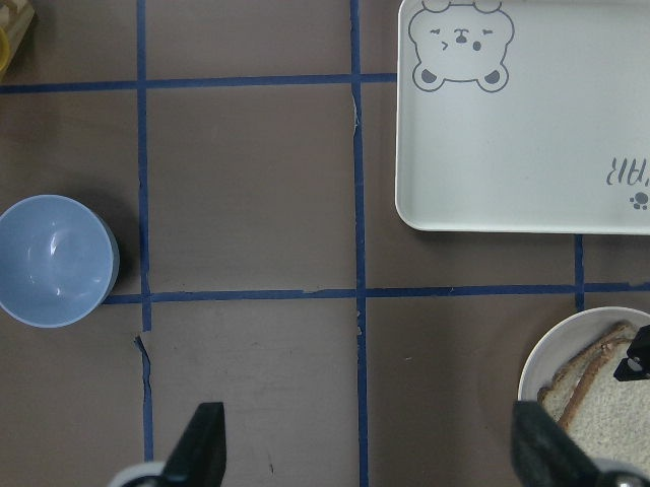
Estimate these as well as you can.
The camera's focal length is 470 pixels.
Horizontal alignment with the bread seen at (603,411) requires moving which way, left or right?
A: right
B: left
A
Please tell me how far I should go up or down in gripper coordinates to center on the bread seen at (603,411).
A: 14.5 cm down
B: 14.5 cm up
A
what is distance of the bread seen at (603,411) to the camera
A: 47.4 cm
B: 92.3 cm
A
